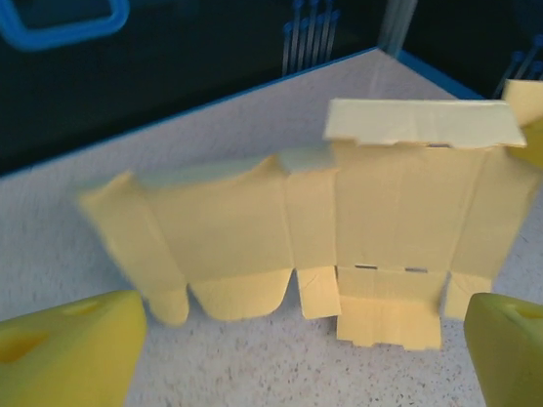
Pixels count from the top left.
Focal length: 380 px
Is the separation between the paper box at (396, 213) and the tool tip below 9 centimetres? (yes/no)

no

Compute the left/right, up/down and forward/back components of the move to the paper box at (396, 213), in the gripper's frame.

right by 6.7 centimetres, down by 7.9 centimetres and forward by 16.6 centimetres

